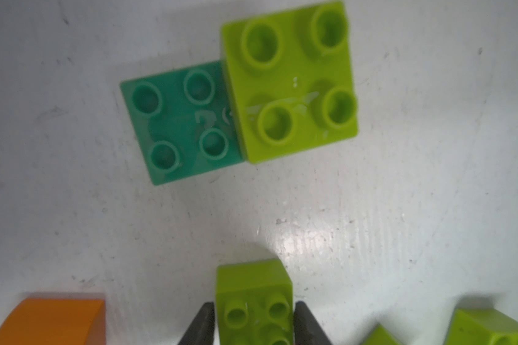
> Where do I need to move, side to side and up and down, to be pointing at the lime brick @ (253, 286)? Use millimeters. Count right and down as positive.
[4, -18]
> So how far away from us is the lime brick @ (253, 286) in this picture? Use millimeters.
83
